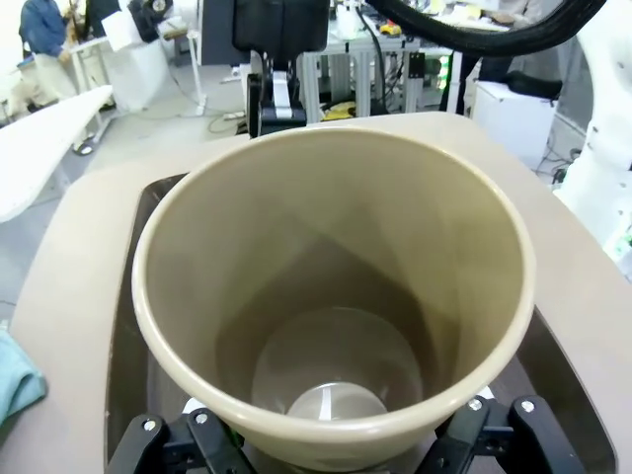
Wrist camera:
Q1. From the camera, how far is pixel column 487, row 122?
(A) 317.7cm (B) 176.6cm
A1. (B) 176.6cm

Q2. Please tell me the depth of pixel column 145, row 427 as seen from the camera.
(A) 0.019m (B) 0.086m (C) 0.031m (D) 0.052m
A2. (B) 0.086m

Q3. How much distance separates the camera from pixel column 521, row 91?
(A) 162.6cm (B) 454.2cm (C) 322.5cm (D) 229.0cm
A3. (A) 162.6cm

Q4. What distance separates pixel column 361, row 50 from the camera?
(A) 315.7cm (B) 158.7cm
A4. (B) 158.7cm

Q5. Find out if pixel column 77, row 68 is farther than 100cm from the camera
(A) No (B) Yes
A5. (B) Yes

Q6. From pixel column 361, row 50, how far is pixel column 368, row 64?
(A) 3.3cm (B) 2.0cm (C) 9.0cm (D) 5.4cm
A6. (C) 9.0cm

